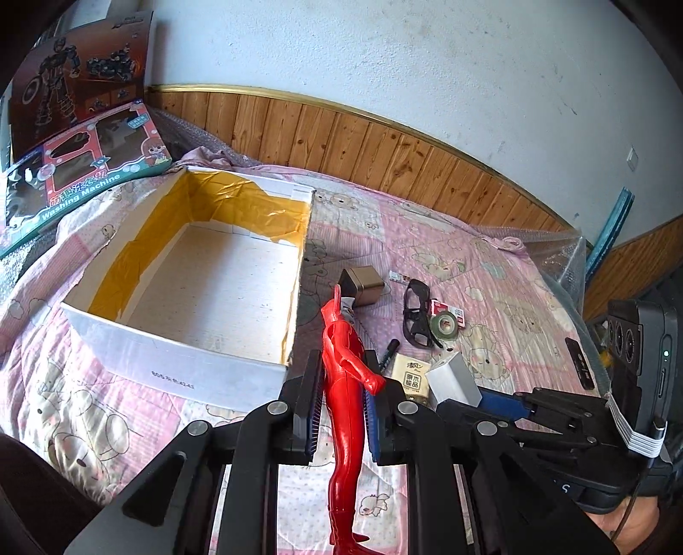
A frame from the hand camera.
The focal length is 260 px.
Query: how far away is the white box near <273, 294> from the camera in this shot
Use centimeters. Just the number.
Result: 37.6
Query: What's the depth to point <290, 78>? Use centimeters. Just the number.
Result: 50.8
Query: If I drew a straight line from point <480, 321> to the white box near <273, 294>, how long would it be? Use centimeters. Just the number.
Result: 39.9
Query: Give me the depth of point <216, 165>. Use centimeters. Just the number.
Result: 55.2
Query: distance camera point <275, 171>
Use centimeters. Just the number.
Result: 66.6
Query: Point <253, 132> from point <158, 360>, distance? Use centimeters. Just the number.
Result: 66.3
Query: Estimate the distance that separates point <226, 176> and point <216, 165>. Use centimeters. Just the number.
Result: 26.6
